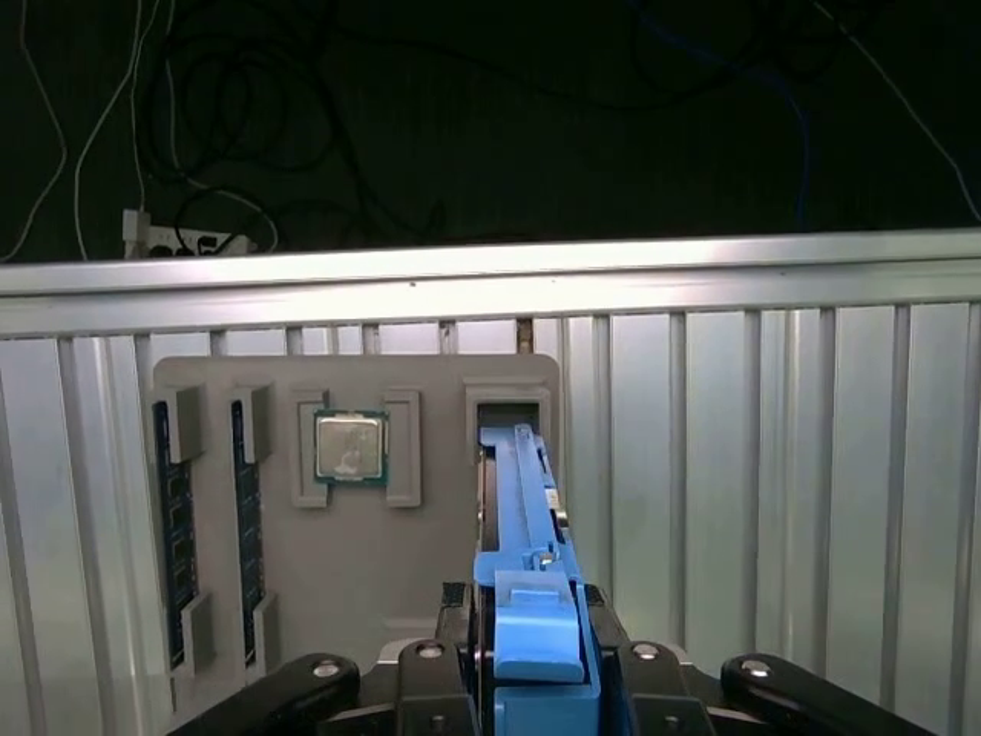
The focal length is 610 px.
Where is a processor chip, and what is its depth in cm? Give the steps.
Location: (348, 437)
Endpoints: (316, 446), (385, 446)
Apparent span = 385 - 316 = 69 px
Actual span ≈ 3.4 cm
Distance from the camera = focal length · actual span / apparent span = 610 · 3.4 / 69 = 30.1 cm
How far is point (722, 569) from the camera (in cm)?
33.1
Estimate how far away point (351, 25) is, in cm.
107.8
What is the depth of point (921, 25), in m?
1.086
